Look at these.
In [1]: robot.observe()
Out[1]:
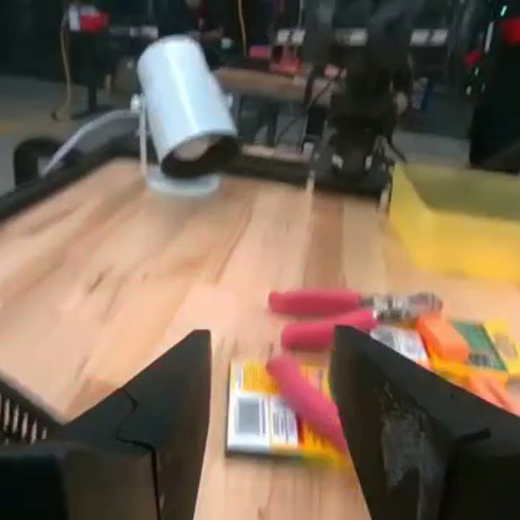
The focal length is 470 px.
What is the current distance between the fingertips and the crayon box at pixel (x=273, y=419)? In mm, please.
189
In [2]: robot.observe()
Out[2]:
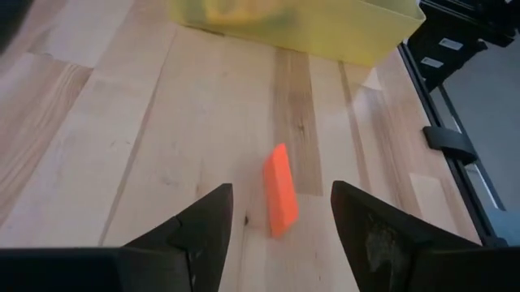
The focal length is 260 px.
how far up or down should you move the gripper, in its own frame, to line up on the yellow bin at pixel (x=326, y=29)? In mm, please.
up 78
